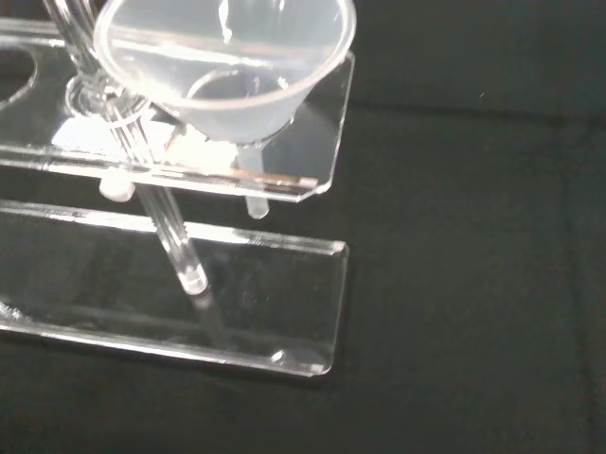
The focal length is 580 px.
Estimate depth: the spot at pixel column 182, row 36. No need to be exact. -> 23 centimeters.
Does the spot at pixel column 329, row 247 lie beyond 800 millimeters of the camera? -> Nope.
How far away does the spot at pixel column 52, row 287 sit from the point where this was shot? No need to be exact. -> 40 centimeters.
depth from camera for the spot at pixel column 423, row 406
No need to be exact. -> 35 centimeters.
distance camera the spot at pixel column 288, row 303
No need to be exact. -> 39 centimeters.
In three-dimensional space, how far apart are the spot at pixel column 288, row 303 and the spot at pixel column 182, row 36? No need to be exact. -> 21 centimeters.
